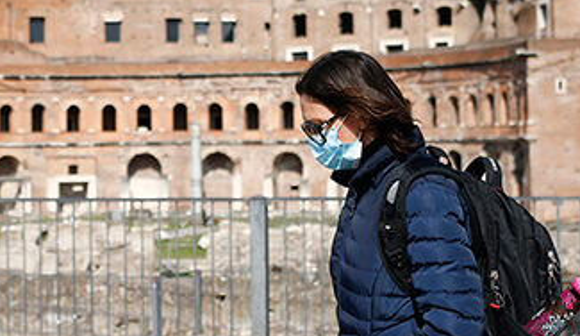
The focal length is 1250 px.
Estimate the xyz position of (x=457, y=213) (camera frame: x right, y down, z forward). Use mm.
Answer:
(476, 129, 3665)

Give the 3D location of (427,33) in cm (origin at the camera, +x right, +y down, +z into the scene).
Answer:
(563, -557, 5227)

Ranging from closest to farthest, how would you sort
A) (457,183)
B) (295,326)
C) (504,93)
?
(457,183) → (295,326) → (504,93)

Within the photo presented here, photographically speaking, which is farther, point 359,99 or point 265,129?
point 265,129

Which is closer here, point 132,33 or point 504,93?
point 504,93

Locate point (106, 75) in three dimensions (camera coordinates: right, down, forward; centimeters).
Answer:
(-752, -377, 5066)

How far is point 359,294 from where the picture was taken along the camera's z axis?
12.5 feet

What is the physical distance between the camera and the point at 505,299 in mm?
3737

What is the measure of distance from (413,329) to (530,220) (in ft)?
1.69

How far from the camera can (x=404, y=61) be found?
4681 centimetres

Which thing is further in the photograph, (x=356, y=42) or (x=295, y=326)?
(x=356, y=42)

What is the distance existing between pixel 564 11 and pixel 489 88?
3778mm

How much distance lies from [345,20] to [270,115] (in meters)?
5.78

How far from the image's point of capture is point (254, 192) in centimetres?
5116

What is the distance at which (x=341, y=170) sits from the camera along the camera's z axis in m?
4.04

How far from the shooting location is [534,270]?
380 centimetres

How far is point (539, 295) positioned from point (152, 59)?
162ft

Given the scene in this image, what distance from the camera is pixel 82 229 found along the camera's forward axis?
31.0 meters

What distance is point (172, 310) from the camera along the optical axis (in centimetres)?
2073

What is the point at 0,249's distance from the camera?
24965 millimetres

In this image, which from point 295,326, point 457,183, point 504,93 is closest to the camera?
point 457,183

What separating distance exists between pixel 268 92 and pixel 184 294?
31.1 m

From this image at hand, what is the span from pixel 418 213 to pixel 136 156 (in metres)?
48.4
